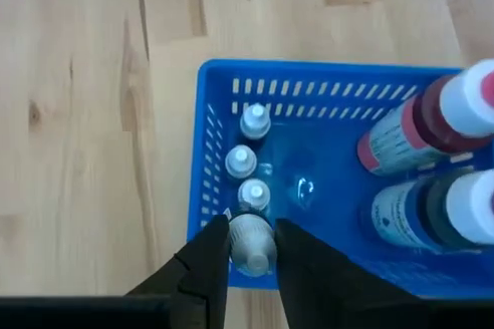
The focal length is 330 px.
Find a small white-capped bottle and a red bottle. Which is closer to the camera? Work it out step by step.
Small white-capped bottle: pixel (253, 195), depth: about 16.8 cm
Red bottle: pixel (445, 123), depth: about 13.4 cm
Depths: 13.4 < 16.8
Closer: red bottle
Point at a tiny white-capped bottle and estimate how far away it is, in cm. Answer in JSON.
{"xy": [240, 158], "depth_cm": 17.1}
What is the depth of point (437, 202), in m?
0.133
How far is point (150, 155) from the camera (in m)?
0.220
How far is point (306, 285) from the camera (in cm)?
7.5
